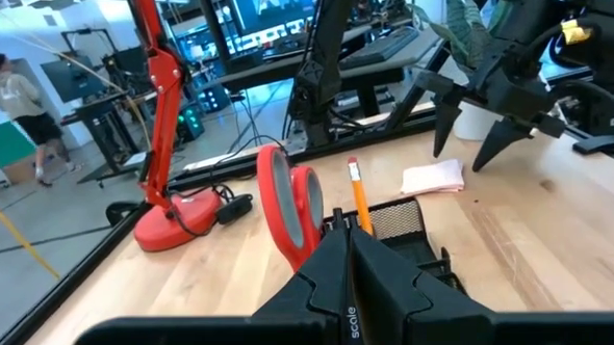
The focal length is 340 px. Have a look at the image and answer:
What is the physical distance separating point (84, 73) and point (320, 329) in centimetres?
453.8

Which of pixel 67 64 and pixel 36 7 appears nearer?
pixel 67 64

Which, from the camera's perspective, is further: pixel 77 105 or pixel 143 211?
pixel 77 105

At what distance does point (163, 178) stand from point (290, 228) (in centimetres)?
37.2

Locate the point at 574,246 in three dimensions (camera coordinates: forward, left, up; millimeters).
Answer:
(288, -236, -65)

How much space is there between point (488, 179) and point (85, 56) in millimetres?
4855

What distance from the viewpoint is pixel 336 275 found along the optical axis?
7.2 cm

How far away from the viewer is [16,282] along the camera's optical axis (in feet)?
8.007

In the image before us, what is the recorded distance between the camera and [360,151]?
624 mm

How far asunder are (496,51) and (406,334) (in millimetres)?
410

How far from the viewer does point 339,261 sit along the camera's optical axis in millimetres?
81

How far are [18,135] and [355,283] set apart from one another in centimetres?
628.6

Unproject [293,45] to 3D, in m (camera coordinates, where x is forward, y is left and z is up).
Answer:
(1.239, 0.047, 0.463)

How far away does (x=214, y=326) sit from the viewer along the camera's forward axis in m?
0.035

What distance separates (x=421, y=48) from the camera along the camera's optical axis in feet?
3.368

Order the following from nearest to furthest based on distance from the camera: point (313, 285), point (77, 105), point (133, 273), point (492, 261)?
point (313, 285)
point (492, 261)
point (133, 273)
point (77, 105)

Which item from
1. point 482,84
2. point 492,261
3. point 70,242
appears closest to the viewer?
point 492,261

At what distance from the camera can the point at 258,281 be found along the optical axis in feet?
1.231

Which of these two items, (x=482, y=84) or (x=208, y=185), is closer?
(x=482, y=84)

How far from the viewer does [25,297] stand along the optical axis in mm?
2200

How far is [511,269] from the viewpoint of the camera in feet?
0.940

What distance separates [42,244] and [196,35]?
3121 mm

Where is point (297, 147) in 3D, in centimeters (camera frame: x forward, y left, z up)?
(67.5, 1.9, 5.0)
